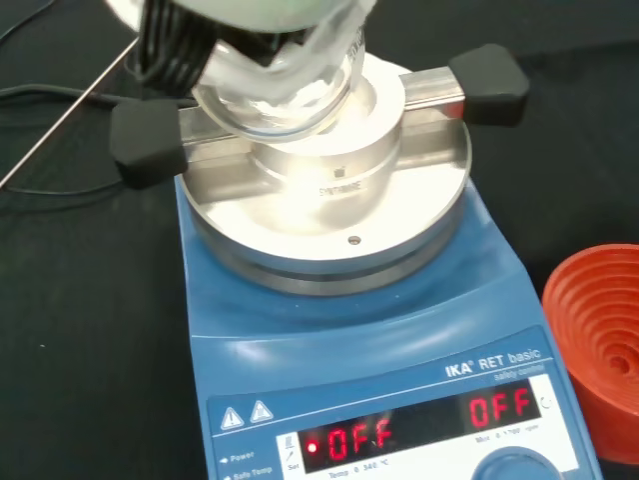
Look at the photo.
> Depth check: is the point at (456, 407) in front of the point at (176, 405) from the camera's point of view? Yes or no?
Yes.
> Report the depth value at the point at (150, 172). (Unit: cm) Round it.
27 centimetres.
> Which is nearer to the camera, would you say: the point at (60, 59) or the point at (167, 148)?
The point at (167, 148).
